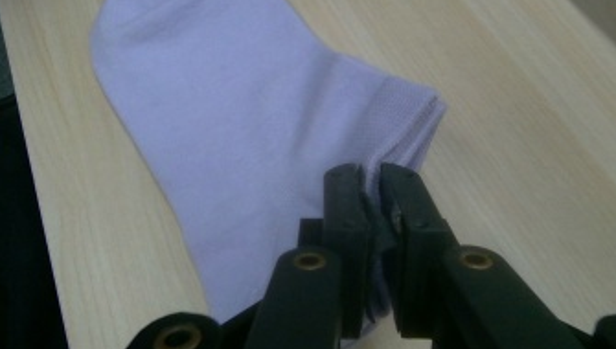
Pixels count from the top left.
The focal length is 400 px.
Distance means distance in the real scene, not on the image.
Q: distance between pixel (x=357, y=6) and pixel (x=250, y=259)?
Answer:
It comes to 0.118 metres.
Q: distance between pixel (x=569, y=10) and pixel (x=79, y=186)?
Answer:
It comes to 0.211 metres.
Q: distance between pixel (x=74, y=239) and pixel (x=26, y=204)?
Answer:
It comes to 0.122 metres.
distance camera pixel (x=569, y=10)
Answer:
0.161 metres, roughly.
